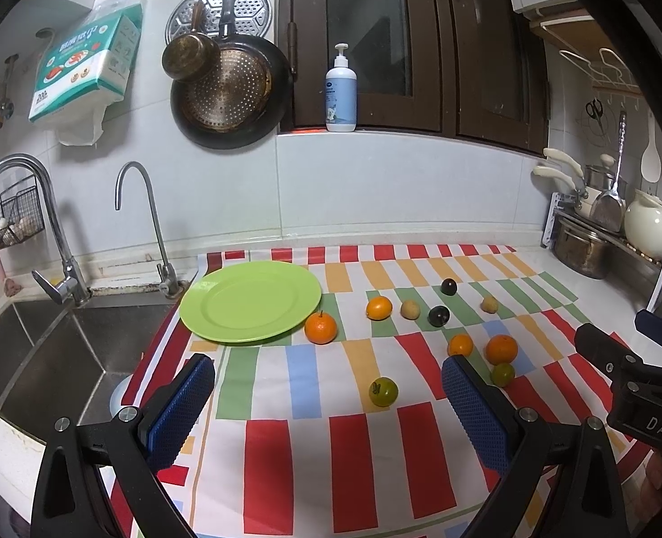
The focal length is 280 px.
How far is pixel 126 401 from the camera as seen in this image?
226mm

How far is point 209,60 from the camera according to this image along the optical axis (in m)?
0.327

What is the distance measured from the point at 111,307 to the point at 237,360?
355 millimetres

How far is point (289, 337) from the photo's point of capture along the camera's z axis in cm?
34.5

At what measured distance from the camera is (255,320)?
36.9 centimetres

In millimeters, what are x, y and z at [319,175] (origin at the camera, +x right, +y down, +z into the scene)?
(-22, -178, 506)

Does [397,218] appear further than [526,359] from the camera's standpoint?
Yes

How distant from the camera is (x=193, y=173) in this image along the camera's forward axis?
0.465 metres

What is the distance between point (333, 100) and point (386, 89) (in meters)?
0.155

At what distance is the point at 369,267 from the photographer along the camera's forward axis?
0.517 m

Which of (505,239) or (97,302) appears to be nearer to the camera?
(97,302)

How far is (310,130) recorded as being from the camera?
1.605 ft

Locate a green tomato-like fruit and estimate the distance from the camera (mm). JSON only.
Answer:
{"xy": [384, 391], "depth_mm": 241}

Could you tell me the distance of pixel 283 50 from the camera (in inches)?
16.61

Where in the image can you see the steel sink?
(53,354)

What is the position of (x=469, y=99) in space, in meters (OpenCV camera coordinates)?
(0.335, -0.414, 0.515)

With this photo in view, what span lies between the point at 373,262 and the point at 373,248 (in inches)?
1.67

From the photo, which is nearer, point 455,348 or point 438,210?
point 455,348

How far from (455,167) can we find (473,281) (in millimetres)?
251
